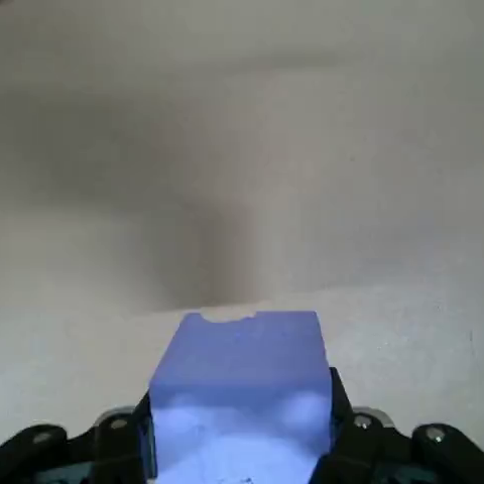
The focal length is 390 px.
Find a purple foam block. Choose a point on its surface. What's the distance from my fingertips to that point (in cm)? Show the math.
Where the fingertips would meet: pixel (252, 380), depth ≈ 15.6 cm
Purple foam block: pixel (239, 388), depth ≈ 11.5 cm
Forward = object depth − fingertip depth = 11.5 − 15.6 = -4.1 cm
Right of the fingertips ≈ -0.2 cm
Down from the fingertips ≈ -1.2 cm
Distance = √(forward² + right² + down²) = √((-4.1)² + (-0.2)² + (-1.2)²) = 4.3 cm
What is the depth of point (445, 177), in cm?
24.1
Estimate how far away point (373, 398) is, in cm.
27.0
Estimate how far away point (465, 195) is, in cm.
24.5
